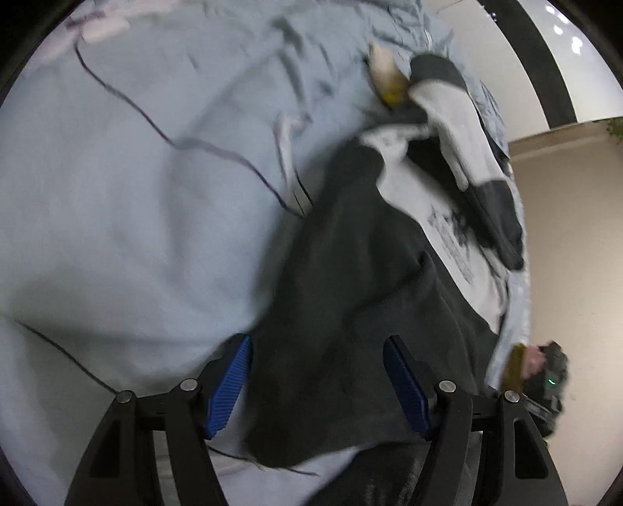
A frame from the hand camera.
pixel of the light blue duvet:
(129, 218)
nearer item, pixel (379, 132) vs pixel (275, 343):
pixel (275, 343)
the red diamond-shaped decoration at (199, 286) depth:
no red diamond-shaped decoration in this image
camera-to-pixel (367, 289) distance:
15 cm
